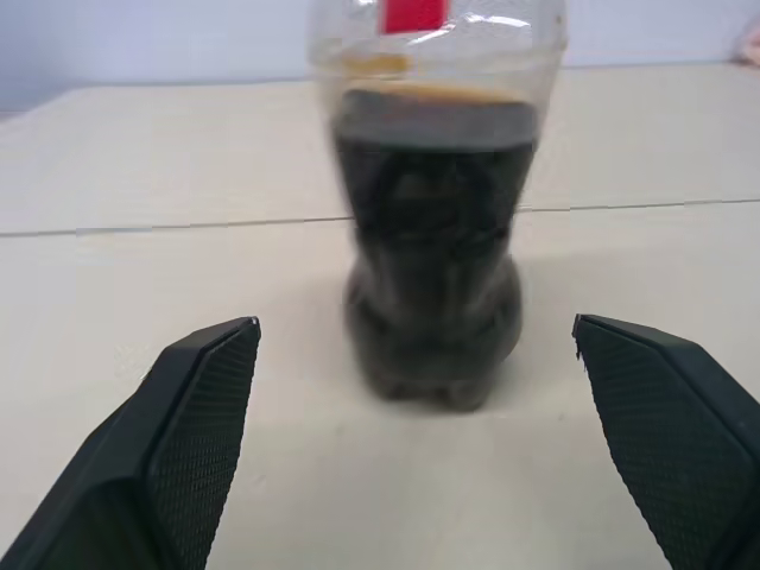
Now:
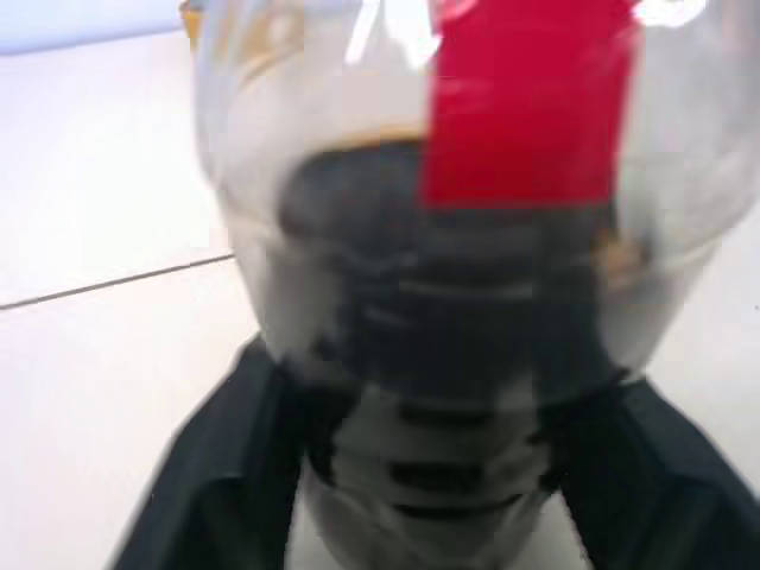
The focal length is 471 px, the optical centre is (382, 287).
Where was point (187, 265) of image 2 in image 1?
[291, 223]
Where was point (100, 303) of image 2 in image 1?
[224, 236]
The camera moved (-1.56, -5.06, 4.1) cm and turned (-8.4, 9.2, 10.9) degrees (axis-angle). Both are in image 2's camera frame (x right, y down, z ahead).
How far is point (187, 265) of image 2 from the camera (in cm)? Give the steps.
Match in image 1: (291, 223)
Lens distortion: small
Corrected for the turn = (291, 223) rotated by (8.4, -9.2, -10.9) degrees = (187, 174)
Shift in y = 174 − 265 = -91 px
Pixels from centre = 174 − 287 = -113 px
Depth = (focal length × move down − pixels from centre × move ahead) / shift = (471 × (-5.06) − (-113) × 4.1) / (-91) = (-2383.26 − (-463.3)) / (-91) = -1919.96 / (-91) = 21.1 cm
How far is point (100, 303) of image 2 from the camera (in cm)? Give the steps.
Match in image 1: (224, 236)
Lens distortion: small
Corrected for the turn = (224, 236) rotated by (8.4, -9.2, -10.9) degrees = (115, 200)
Shift in y = 200 − 303 = -103 px
Pixels from centre = 200 − 287 = -87 px
Depth = (focal length × move down − pixels from centre × move ahead) / shift = (471 × (-5.06) − (-87) × 4.1) / (-103) = (-2383.26 − (-356.7)) / (-103) = -2026.56 / (-103) = 19.7 cm
